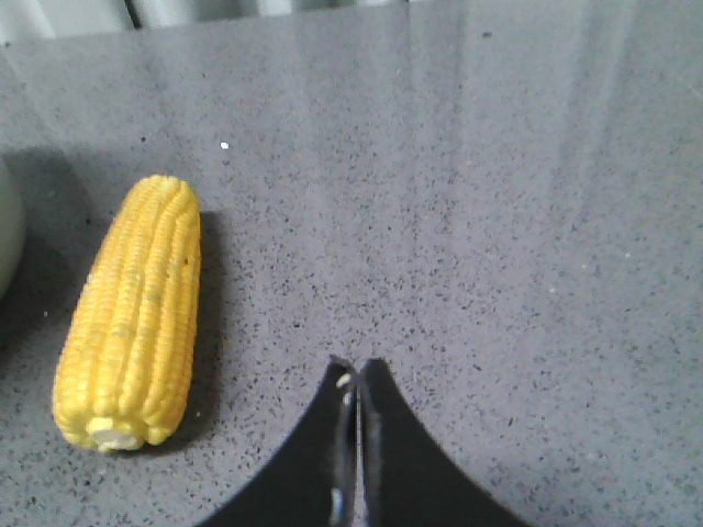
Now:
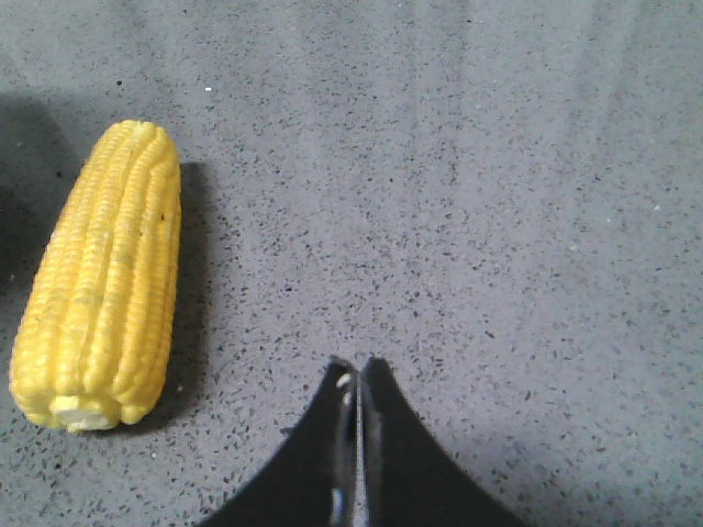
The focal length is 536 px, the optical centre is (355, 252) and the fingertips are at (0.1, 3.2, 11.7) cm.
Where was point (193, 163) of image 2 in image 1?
[211, 211]
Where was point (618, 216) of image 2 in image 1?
[593, 263]
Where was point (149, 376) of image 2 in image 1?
[174, 401]
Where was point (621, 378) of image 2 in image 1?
[593, 406]
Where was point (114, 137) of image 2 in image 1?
[144, 191]
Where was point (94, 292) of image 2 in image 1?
[128, 327]
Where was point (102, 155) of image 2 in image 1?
[133, 206]
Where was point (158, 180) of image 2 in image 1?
[182, 228]
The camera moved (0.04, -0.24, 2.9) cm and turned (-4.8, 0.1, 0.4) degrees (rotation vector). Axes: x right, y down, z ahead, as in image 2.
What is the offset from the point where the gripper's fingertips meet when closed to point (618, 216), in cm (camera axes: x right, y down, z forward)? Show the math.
Match in image 1: (593, 263)
Lens distortion: small
With the camera's turn undone = (593, 263) rotated by (4.8, -0.1, -0.4) degrees = (592, 216)
Parallax in x = 592 - 618 = -26 px
Pixels from centre = 592 - 355 = 237 px
Depth = (focal length * move right - pixels from centre * move ahead) / parallax = (536 * 0.04 - 237 * 2.9) / (-26) = (21.44 - 687.3) / (-26) = -665.86 / (-26) = 25.6 cm
Right of the camera: about 12.4 cm
Down from the camera: about -1.7 cm
Offset = (right, down, depth) - fingertips = (12.4, -1.7, 25.6) - (0.1, 3.2, 11.7) = (12.3, -4.9, 13.9) cm
Would closing now pinch that exact spot? no
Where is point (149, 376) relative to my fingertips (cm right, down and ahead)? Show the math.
Match in image 1: (174, 401)
Lens distortion: small
With the camera's turn undone = (174, 401) rotated by (4.8, -0.1, -0.4) degrees = (177, 355)
Parallax in x = 177 - 149 = 28 px
Pixels from centre = 177 - 355 = -178 px
Depth = (focal length * move right - pixels from centre * move ahead) / parallax = (536 * 0.04 - (-178) * 2.9) / 28 = (21.44 - (-516.2)) / 28 = 537.64 / 28 = 19.2 cm
Right of the camera = (x - centre x) * depth / focal length = (149 - 355) * 19.2 / 536 = -7.4 cm
Down from the camera = (y - centre y) * depth / focal length = (376 - 252) * 19.2 / 536 = 4.4 cm
Offset = (right, down, depth) - fingertips = (-7.4, 4.4, 19.2) - (0.1, 3.2, 11.7) = (-7.5, 1.2, 7.5) cm
Would closing now pinch that exact spot? no
